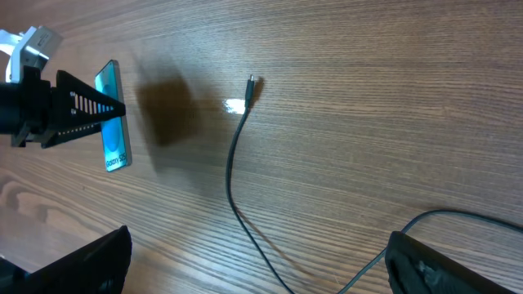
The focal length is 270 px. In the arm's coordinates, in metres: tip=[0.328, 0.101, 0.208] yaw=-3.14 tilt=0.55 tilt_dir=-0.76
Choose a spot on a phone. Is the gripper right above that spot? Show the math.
Phone: pixel (108, 82)
Going straight down, the gripper lands at: (339, 167)
Offset right in the image ≈ -0.287 m
Offset up in the image ≈ 0.103 m
Image right, in the arm's axes = (cos(yaw), sin(yaw)) = (cos(-3.14), sin(-3.14)) = (-1.000, -0.002)
Image up, in the arm's axes = (-sin(yaw), cos(yaw)) = (0.002, -1.000)
Move = offset right × image right + offset up × image up = -0.287 × (-1.000, -0.002) + 0.103 × (0.002, -1.000) = (0.287, -0.102) m
Target = tip + move = (0.328, 0.101) + (0.287, -0.102) = (0.615, -0.001) m
Distance to move = √(0.287² + (-0.102)²) = 0.305 m
Lined up (within 0.02 m)? 0.305 ≥ 0.02, so no
